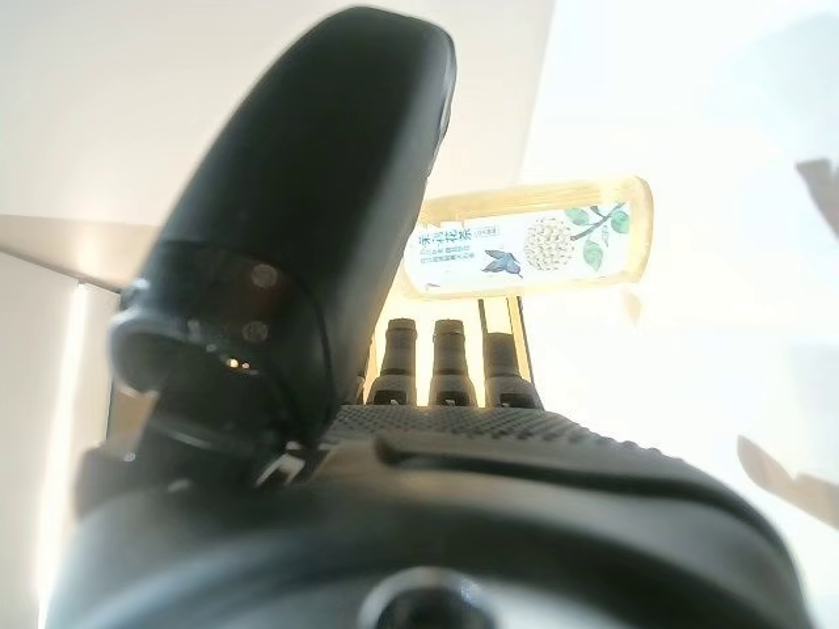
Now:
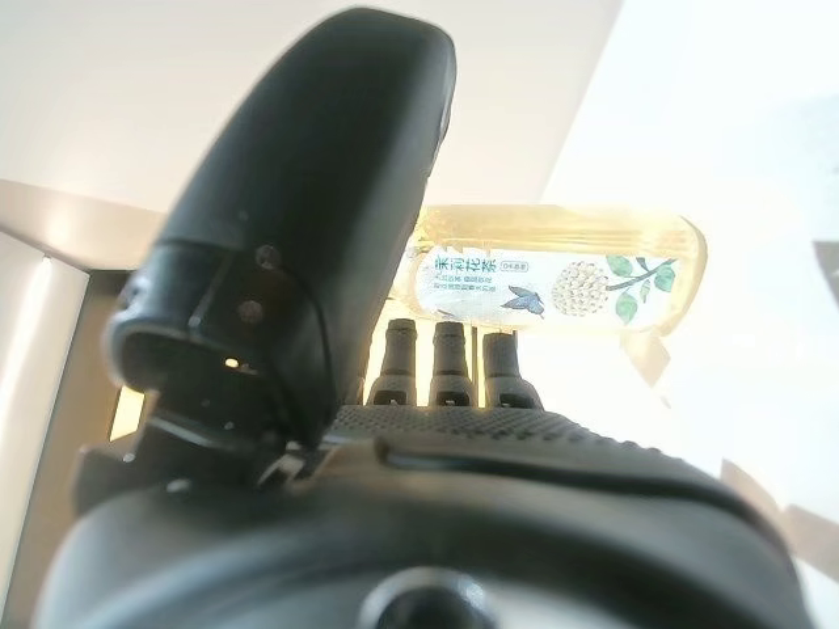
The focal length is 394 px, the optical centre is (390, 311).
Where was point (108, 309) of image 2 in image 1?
hidden
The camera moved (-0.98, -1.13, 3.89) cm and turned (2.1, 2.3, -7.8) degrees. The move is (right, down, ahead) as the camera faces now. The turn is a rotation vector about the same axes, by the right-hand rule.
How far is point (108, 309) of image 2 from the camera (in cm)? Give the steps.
Same point in image 1: hidden, so can't triangulate
Estimated depth ≈ 61.3 cm
